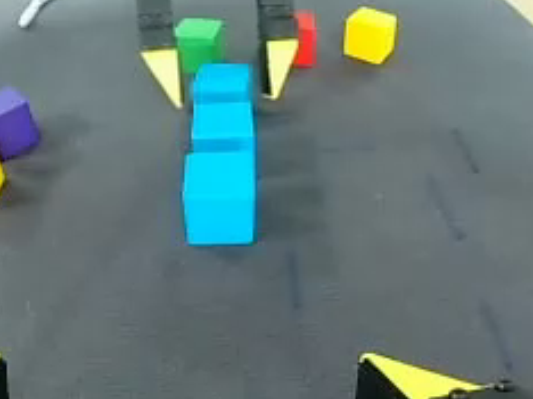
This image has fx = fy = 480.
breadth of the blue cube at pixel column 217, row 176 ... 1.2 in
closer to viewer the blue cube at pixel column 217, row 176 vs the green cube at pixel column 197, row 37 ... the blue cube
